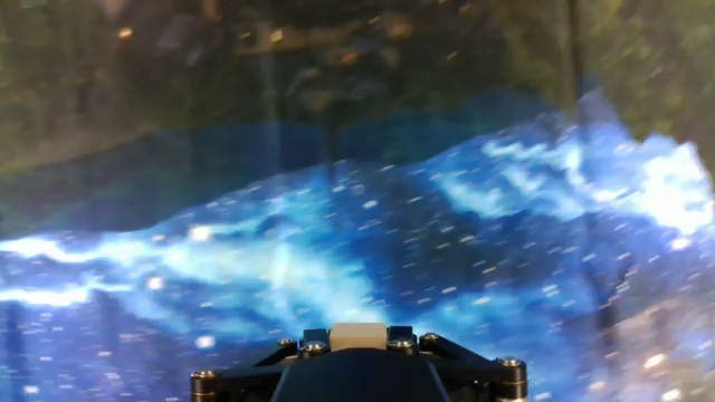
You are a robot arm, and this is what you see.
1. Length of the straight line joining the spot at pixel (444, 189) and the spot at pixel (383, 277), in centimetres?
7.2cm
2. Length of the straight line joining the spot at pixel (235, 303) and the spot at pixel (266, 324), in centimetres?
2.6cm
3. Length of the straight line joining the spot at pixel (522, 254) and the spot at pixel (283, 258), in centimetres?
16.0cm
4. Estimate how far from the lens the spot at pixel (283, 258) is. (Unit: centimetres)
34.2cm
